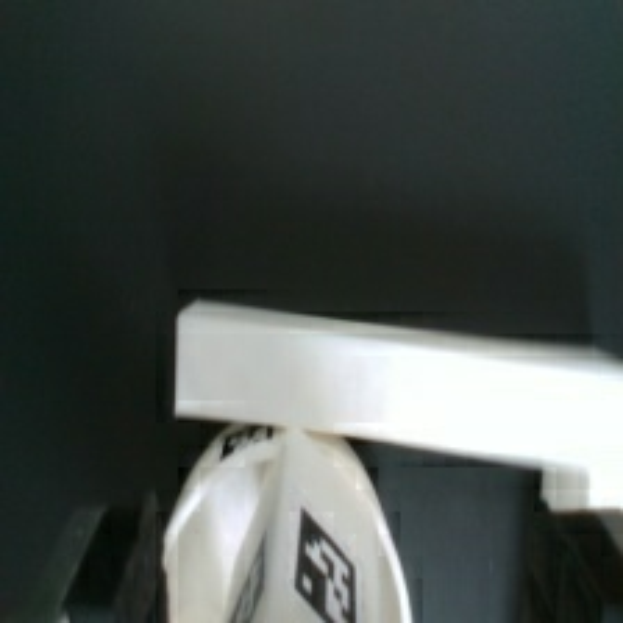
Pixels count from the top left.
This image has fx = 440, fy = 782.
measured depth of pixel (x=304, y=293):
18 centimeters.
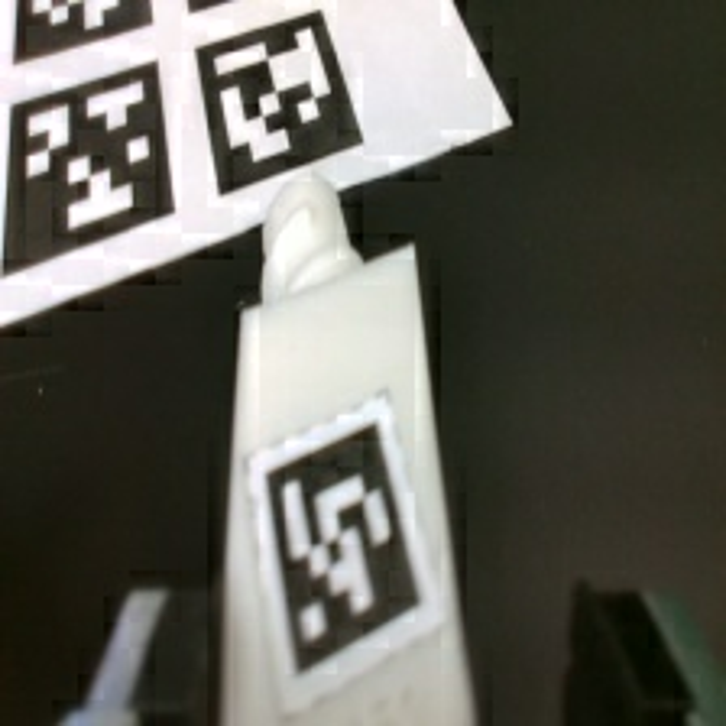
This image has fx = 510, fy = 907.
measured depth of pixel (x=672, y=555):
12 centimeters.
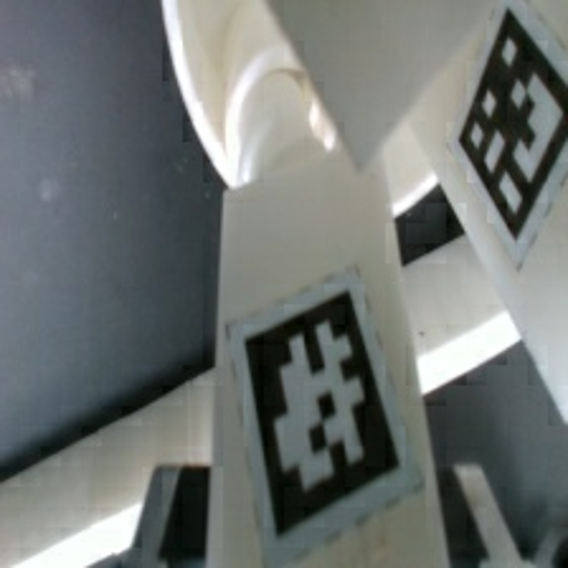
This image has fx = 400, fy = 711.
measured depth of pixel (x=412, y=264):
20 centimeters.
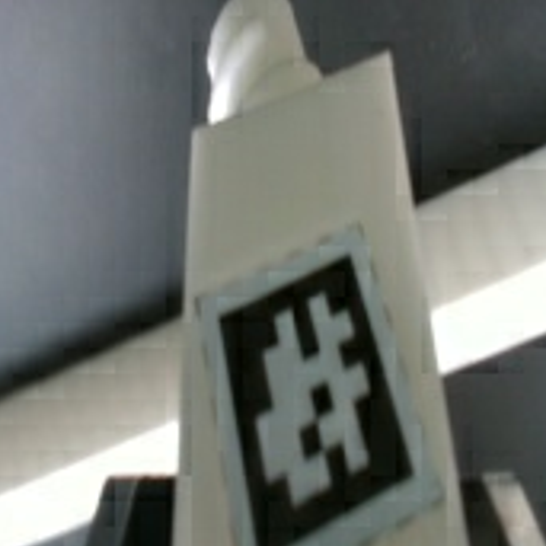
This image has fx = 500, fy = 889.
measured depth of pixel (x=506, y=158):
18 centimeters.
